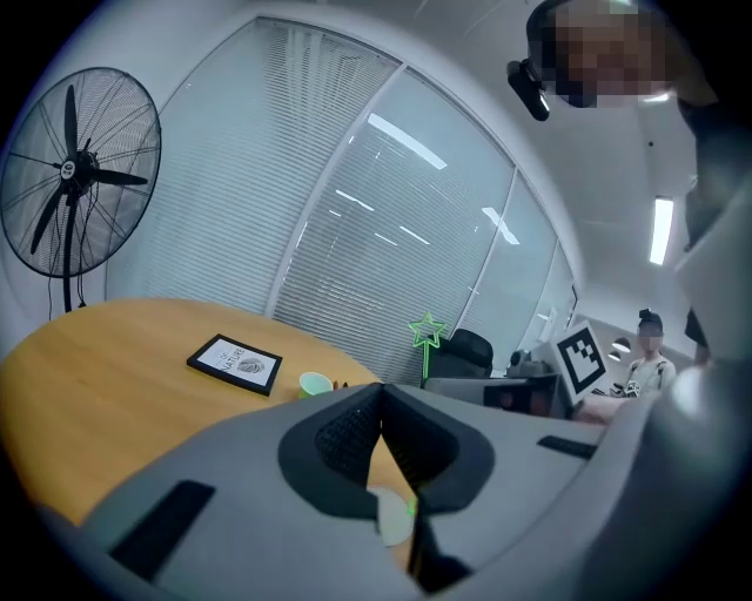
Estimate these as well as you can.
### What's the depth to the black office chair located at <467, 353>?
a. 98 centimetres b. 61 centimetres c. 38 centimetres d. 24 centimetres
a.

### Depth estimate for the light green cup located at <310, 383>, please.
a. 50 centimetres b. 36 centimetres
b.

